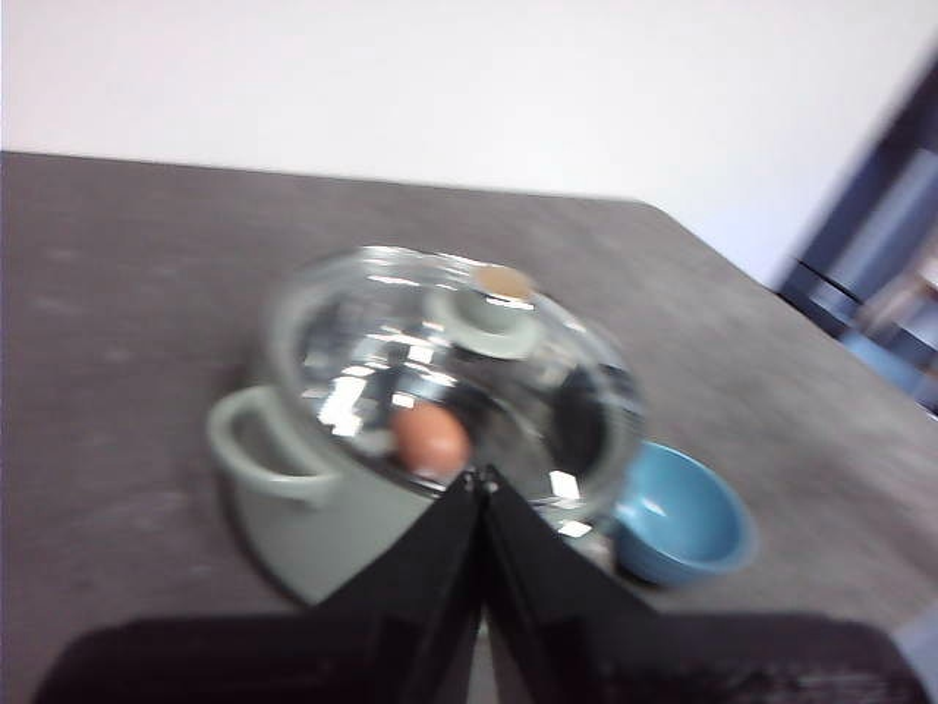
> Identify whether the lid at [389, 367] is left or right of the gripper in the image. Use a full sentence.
From the hand's current position, the lid is to the left.
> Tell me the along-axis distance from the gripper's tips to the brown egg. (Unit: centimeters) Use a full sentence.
To be level with the brown egg, the gripper must still advance 26.5 cm.
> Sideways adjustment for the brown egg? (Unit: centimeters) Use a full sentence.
The left-right offset of the brown egg with respect to the end effector is 3.1 cm left.
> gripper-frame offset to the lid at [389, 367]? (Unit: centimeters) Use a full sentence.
The gripper should go 6.8 cm left, 11.2 cm down and 34.7 cm forward.
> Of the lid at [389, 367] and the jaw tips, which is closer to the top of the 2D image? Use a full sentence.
The lid at [389, 367] is closer to the top edge than the jaw tips.
